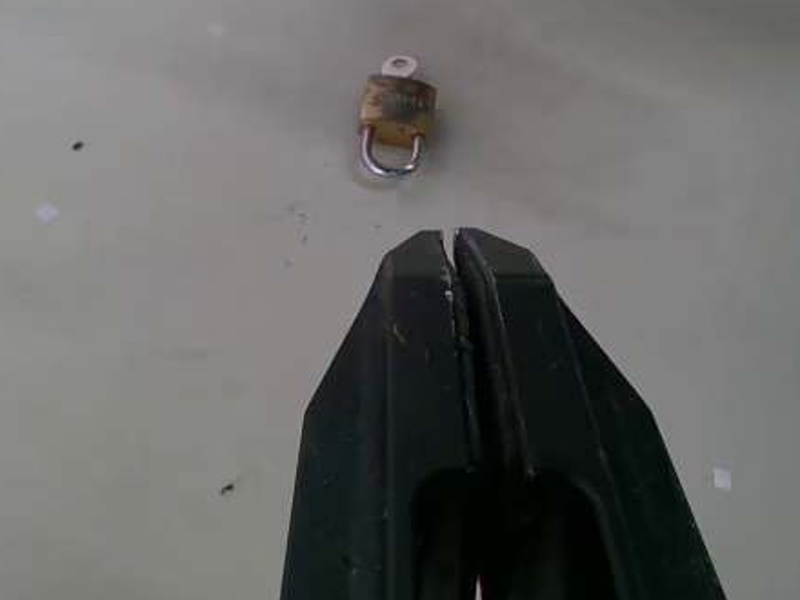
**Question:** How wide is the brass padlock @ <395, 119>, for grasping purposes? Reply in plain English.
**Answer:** It's about 0.023 meters across.

